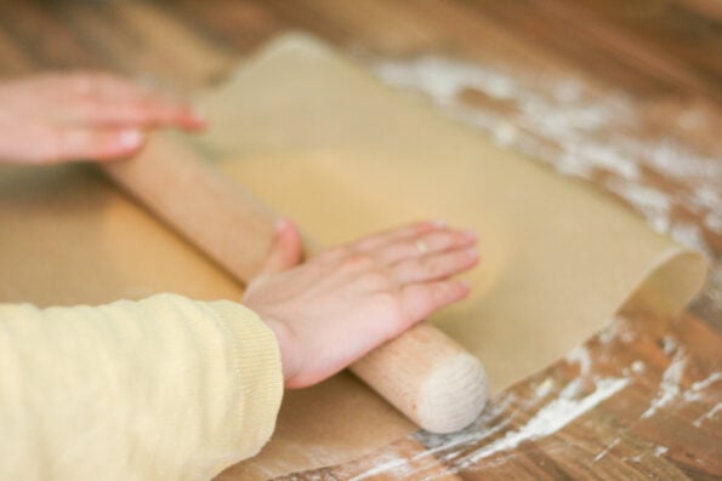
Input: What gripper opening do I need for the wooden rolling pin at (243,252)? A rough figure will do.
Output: 5 cm
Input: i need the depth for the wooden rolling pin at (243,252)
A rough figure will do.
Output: 90 cm
